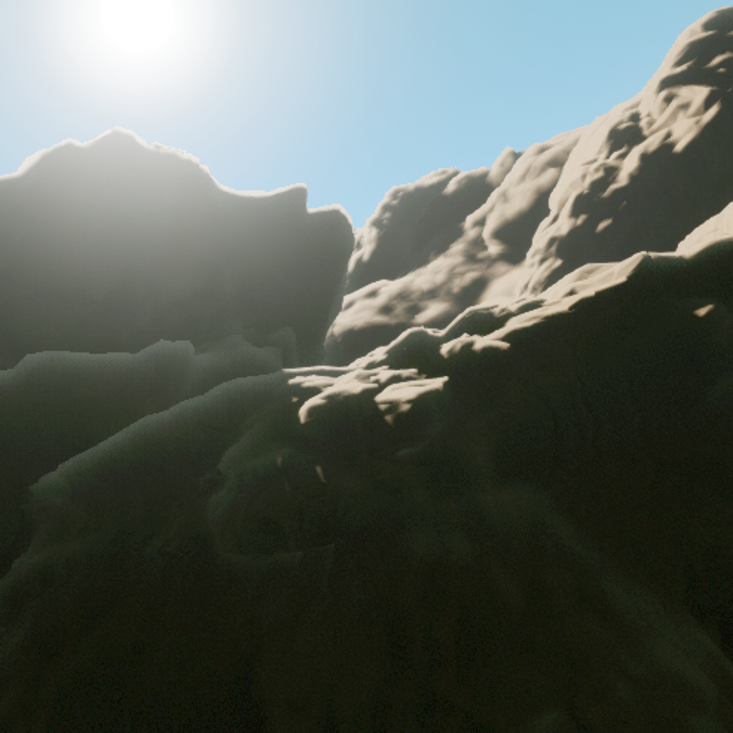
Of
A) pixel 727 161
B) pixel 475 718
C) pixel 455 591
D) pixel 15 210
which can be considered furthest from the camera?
pixel 727 161

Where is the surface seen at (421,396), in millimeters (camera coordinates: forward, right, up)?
(13516, 1518, -835)

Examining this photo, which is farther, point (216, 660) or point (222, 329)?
point (222, 329)

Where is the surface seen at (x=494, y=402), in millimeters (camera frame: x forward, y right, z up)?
(16106, 4226, -1186)

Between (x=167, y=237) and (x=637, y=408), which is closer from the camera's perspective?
(x=637, y=408)

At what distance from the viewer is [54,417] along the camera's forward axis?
18.6 metres

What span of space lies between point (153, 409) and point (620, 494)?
66.8 ft

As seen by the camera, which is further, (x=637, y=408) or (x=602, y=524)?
(x=637, y=408)

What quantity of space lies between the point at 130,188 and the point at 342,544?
1318 inches

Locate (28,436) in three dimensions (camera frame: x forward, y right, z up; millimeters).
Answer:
(17259, -12633, -2609)

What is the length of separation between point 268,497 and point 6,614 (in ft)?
29.8

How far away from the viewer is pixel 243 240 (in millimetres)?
42260

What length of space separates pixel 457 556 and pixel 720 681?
6.07 meters

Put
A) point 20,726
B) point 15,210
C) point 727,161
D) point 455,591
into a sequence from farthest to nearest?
point 727,161
point 15,210
point 20,726
point 455,591

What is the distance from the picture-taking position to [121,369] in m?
21.4

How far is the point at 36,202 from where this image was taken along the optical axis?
32.8 metres

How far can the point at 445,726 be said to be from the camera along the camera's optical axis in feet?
32.4

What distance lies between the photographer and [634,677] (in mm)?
10540

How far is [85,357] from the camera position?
2026cm

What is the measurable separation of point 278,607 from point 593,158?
68.3m

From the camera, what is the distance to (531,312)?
1660 cm

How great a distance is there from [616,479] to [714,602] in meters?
3.78

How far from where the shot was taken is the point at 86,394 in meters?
20.2
